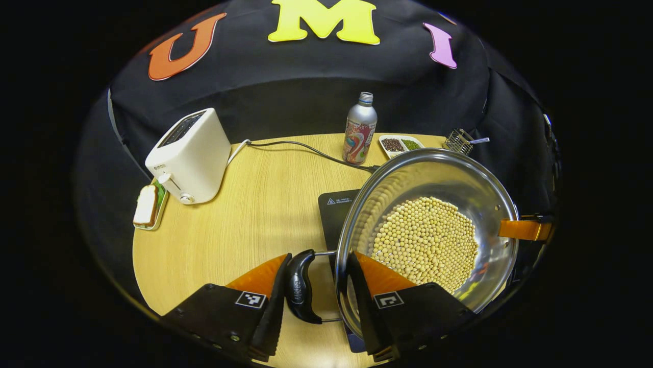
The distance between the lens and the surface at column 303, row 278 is 9.5 cm.
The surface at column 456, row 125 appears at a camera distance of 50.8 cm.
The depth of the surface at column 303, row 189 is 32.2 cm.
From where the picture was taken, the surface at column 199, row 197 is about 25.9 cm away.
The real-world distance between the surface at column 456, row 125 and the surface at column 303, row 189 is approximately 73.5 cm.
